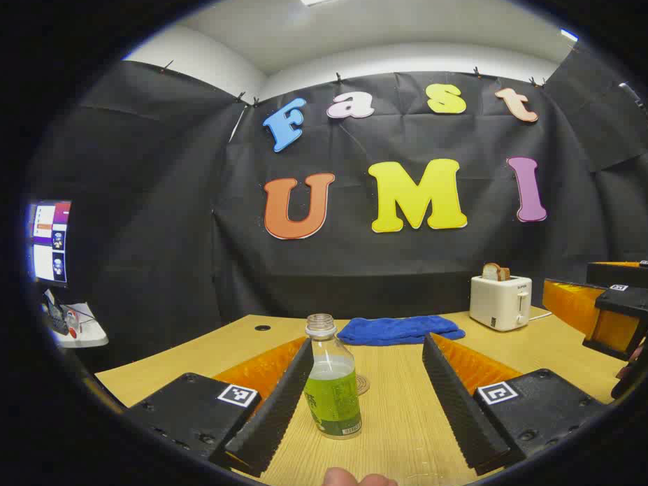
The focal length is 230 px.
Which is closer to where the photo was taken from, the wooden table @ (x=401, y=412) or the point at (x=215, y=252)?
Should be the wooden table @ (x=401, y=412).
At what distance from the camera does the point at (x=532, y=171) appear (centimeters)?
It's 56 cm away.
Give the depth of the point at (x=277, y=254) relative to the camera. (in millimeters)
816 mm.
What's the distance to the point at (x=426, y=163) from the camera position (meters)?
About 0.72 m.
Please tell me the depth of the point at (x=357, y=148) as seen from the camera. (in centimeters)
Its depth is about 81 cm.
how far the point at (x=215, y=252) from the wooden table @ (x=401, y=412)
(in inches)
Roughly 36 in.
